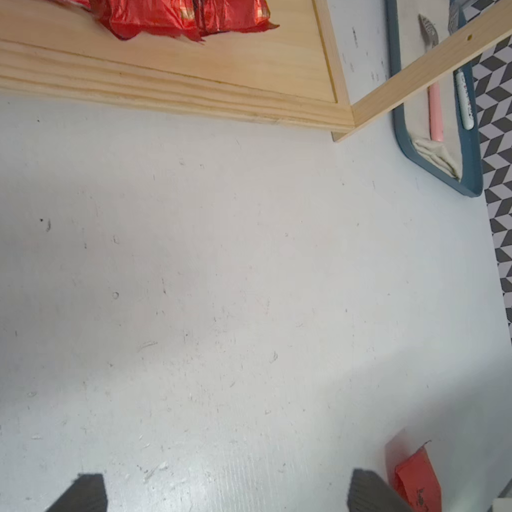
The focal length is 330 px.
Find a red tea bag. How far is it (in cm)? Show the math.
Pixel: (141, 0)
Opposite edges: (90, 4), (192, 4)
Apparent size = 192 − 90 = 102 px
Real size ≈ 5.7 cm
Depth = focal length × real size ÷ apparent size = 330 × 5.7 ÷ 102 = 18.4 cm
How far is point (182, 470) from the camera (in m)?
0.201
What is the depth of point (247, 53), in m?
0.243
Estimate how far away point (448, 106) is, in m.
0.452
